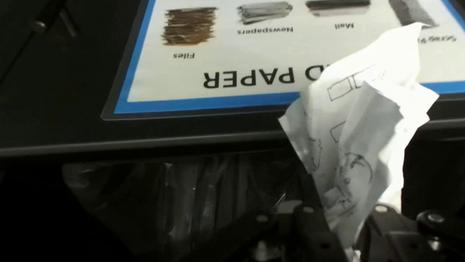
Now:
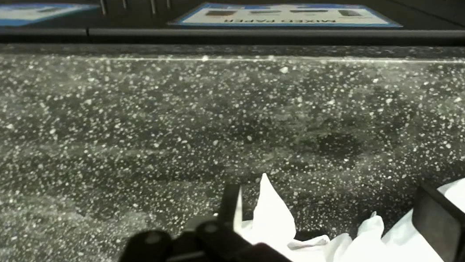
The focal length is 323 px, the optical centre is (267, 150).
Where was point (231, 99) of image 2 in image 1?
out of view
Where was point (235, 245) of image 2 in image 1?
on the gripper
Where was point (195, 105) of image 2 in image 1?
out of view
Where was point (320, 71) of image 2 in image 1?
out of view
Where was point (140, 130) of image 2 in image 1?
out of view
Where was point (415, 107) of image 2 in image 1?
out of view
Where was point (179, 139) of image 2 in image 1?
out of view
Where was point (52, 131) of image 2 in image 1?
out of view
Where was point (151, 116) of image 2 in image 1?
out of view
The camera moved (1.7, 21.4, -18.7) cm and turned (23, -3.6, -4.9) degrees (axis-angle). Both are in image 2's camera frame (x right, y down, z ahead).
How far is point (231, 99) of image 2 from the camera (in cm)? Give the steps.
Match in image 1: out of view, so can't triangulate
Depth ≈ 23.7 cm
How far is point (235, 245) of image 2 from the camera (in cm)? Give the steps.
Match in image 1: it moves with the camera, so can't triangulate
Depth ≈ 10.3 cm
